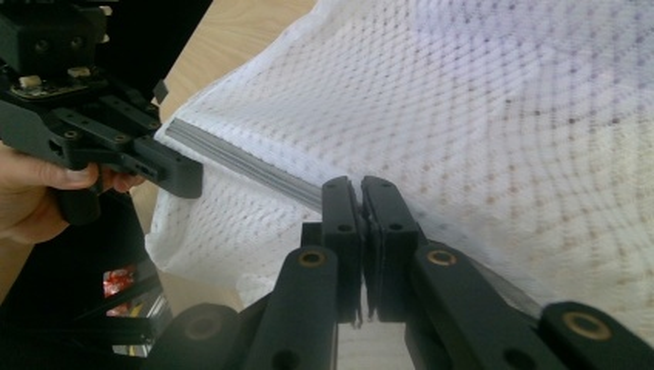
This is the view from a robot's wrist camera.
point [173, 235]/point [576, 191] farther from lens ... point [173, 235]
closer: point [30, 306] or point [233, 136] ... point [233, 136]
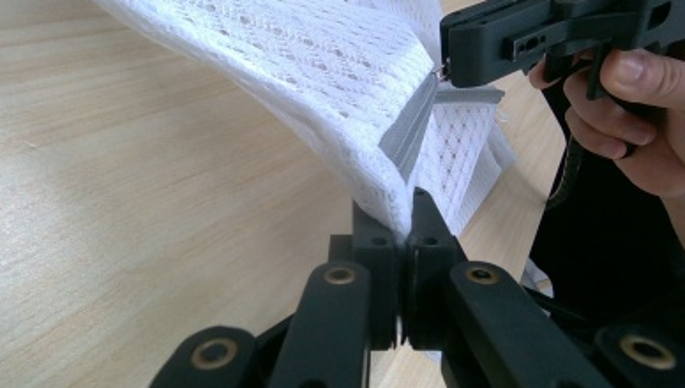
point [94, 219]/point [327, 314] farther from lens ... point [94, 219]
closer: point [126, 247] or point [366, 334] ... point [366, 334]
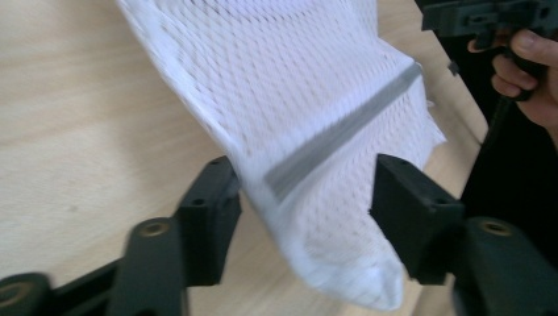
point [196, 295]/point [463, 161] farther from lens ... point [463, 161]
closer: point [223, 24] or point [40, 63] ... point [40, 63]
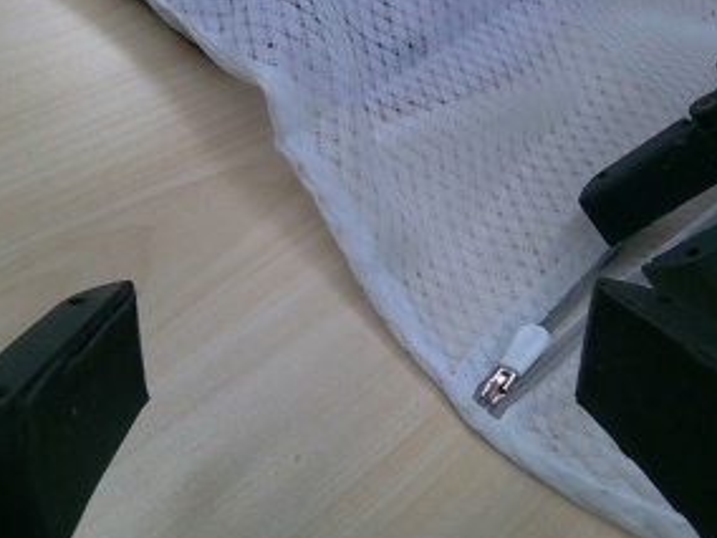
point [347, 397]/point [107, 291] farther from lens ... point [347, 397]
